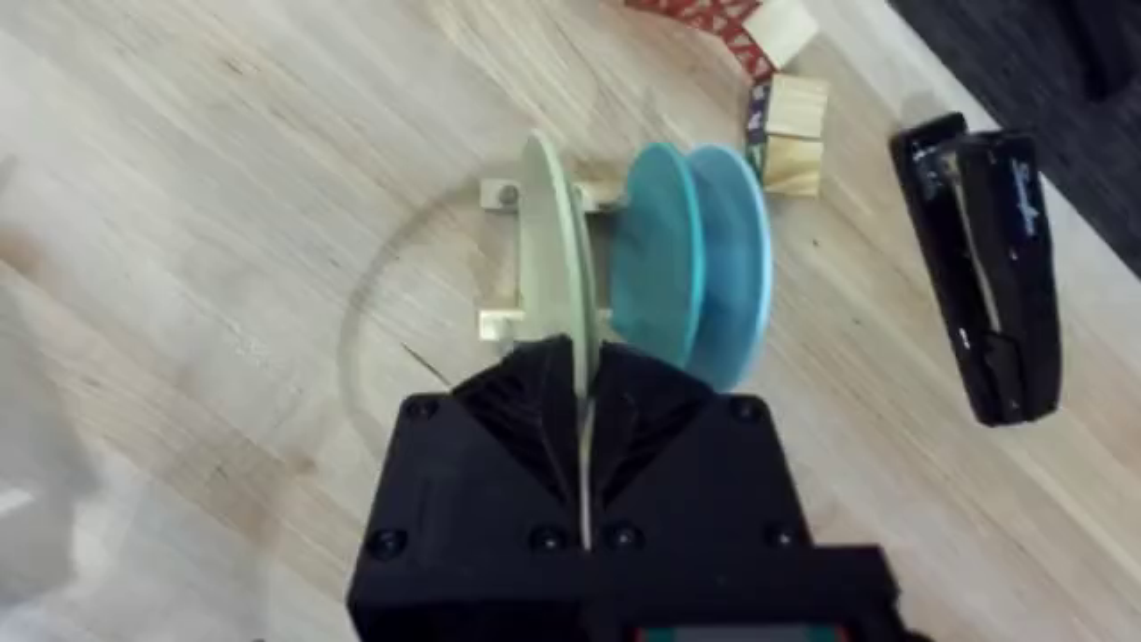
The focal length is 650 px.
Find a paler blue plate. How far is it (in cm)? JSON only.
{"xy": [735, 241], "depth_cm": 26.3}
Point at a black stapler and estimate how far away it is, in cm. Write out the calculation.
Location: (990, 268)
Endpoints: (950, 113), (1046, 414)
Size in the image = sqrt((1046 - 950)^2 + (414 - 113)^2) = 316 px
Physical size ≈ 17.5 cm
Depth = focal length * physical size / size in the image = 650 * 17.5 / 316 = 36.0 cm
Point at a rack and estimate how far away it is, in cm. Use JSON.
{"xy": [505, 250], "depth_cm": 34.9}
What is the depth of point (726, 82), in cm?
35.3
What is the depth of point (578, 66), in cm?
34.1
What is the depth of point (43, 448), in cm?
33.3
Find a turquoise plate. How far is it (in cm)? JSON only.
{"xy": [658, 259], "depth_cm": 28.2}
